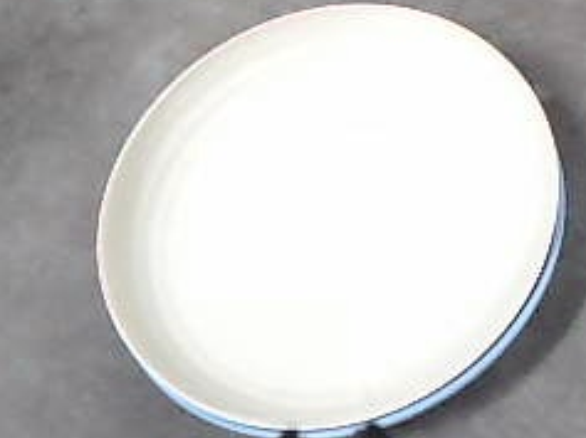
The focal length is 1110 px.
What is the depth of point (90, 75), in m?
0.598
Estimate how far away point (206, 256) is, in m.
0.499
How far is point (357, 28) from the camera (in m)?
0.521
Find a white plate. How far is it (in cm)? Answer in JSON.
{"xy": [332, 219], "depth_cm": 48.8}
